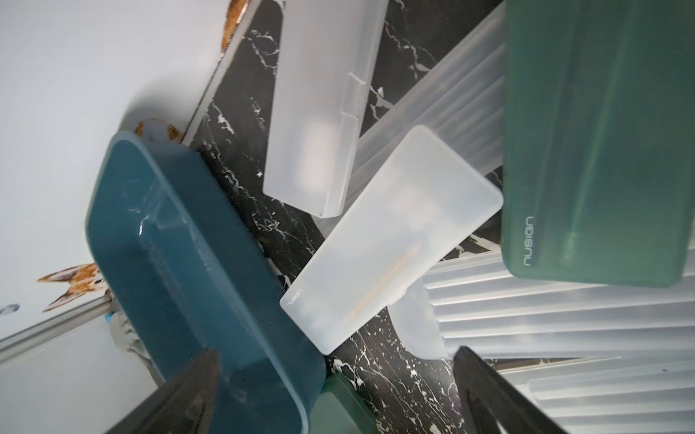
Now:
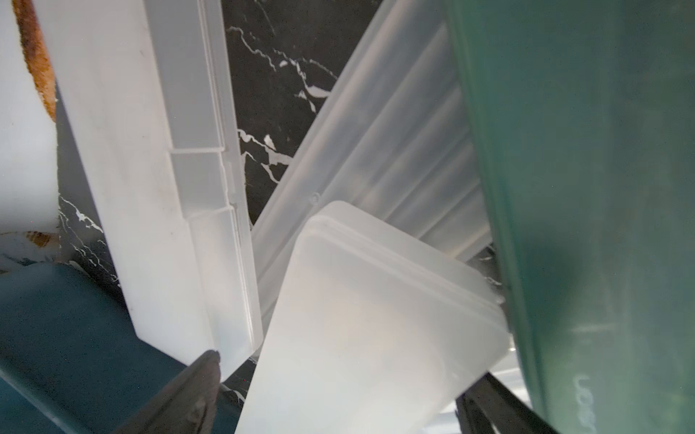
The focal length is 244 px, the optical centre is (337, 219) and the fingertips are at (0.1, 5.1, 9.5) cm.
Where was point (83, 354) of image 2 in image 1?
[207, 206]
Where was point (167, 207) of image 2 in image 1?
[335, 102]
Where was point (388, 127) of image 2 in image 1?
[456, 94]
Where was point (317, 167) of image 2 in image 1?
[406, 113]
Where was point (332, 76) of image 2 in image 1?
[433, 60]
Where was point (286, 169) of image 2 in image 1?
[389, 110]
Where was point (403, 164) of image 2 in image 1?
[457, 118]
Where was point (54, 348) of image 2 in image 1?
[194, 194]
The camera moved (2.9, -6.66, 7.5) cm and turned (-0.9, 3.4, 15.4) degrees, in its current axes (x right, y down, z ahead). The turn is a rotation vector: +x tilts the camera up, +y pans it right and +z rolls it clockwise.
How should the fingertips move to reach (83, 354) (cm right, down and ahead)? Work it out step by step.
Same point in image 1: (207, 206)
Lens distortion: small
With the camera's turn undone = (207, 206) rotated by (0.9, -3.4, -15.4) degrees = (189, 240)
Parallax in y = 240 - 354 = -114 px
Pixels from centre = 240 - 219 = 21 px
Depth = (focal length * move down - pixels from centre * move ahead) / parallax = (244 * (-6.66) - 21 * 7.5) / (-114) = (-1625.04 - 157.5) / (-114) = -1782.54 / (-114) = 15.6 cm
Right of the camera ~ -16.3 cm
Down from the camera ~ 8.1 cm
Offset = (right, down, depth) - fingertips = (-16.3, 8.1, 15.6) - (0.1, 5.1, 9.5) = (-16.4, 3.0, 6.1) cm
If I closed now, would that point be between the fingertips? no
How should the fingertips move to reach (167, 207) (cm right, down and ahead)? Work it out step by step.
Same point in image 1: (335, 102)
Lens distortion: small
With the camera's turn undone = (335, 102) rotated by (0.9, -3.4, -15.4) degrees = (289, 103)
Parallax in x = 289 - 167 = 122 px
Pixels from centre = 289 - 337 = -48 px
Depth = (focal length * move right - pixels from centre * move ahead) / parallax = (244 * 2.9 - (-48) * 7.5) / 122 = (707.6 - (-360)) / 122 = 1067.6 / 122 = 8.8 cm
Right of the camera = (x - centre x) * depth / focal length = (167 - 337) * 8.8 / 244 = -6.1 cm
Down from the camera = (y - centre y) * depth / focal length = (207 - 219) * 8.8 / 244 = -0.4 cm
Offset = (right, down, depth) - fingertips = (-6.1, -0.4, 8.8) - (0.1, 5.1, 9.5) = (-6.2, -5.5, -0.7) cm
If I closed now, would that point be between the fingertips? no
